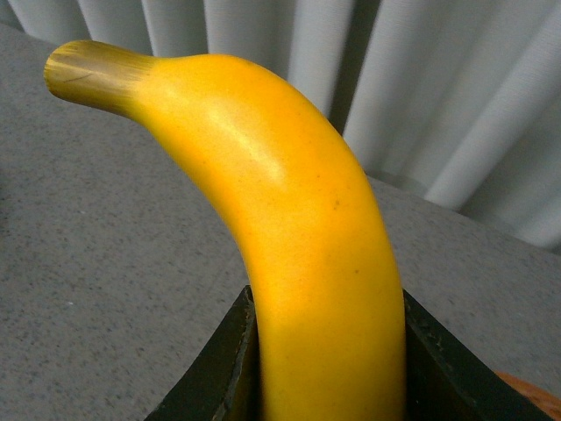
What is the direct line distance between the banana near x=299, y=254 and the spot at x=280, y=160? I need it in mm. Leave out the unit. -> 20
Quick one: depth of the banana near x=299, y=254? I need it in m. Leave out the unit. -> 0.070
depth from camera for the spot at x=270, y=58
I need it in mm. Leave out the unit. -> 404
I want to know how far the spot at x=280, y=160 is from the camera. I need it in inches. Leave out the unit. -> 2.9
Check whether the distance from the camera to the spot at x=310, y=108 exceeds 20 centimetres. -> No
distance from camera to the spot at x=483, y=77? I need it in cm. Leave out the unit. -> 30.5
